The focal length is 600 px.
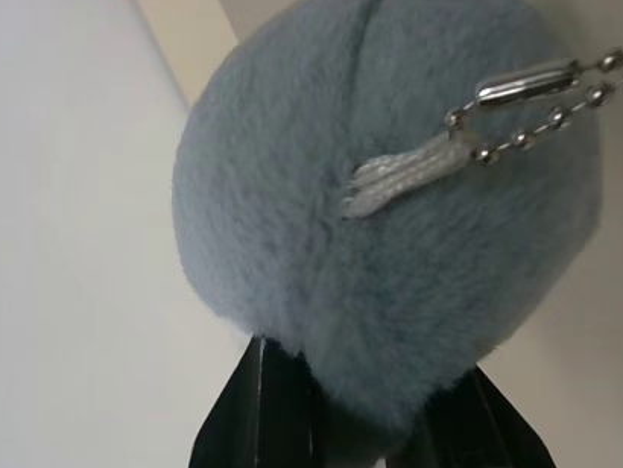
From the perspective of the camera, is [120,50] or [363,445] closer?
[363,445]

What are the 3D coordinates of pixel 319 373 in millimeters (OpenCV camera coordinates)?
(1, 16, 66)

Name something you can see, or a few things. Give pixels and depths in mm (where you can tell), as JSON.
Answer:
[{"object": "bead chain", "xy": [613, 66]}, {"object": "grey-blue plush ball", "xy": [392, 186], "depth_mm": 66}]

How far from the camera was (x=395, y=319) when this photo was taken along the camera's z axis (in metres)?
0.07

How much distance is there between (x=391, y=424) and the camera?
64mm

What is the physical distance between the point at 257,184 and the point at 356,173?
1.2 cm

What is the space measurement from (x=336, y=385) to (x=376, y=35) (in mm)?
41

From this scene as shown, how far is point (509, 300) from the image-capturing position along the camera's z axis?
0.218ft

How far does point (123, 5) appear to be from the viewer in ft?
1.97

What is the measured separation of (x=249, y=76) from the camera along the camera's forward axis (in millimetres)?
77

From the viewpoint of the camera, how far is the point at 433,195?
66 mm

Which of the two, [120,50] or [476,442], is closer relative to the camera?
[476,442]

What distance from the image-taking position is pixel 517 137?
0.07 meters

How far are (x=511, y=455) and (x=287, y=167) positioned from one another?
0.131 ft

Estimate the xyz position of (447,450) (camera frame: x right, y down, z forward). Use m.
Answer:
(0.014, 0.023, 0.061)

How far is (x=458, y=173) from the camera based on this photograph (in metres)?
0.07
